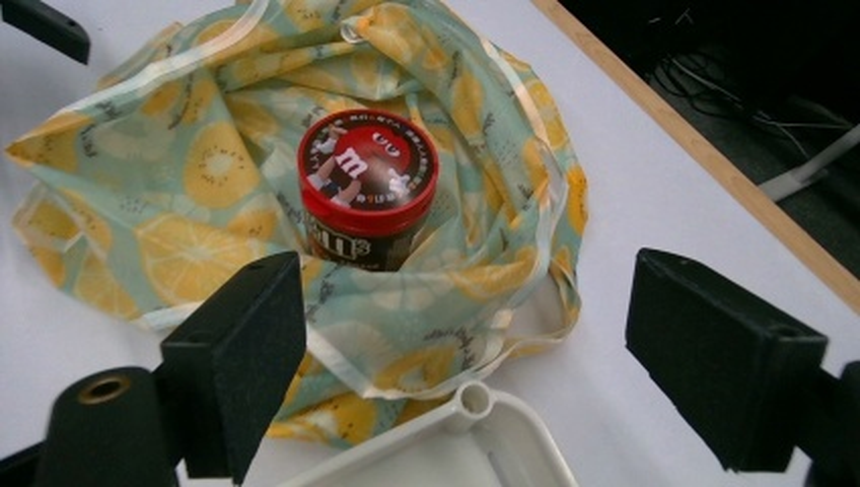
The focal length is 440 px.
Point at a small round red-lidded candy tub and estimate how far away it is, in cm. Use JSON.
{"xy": [368, 165], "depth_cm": 19.5}
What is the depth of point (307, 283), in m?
0.18
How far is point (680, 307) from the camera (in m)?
0.08
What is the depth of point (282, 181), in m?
0.25
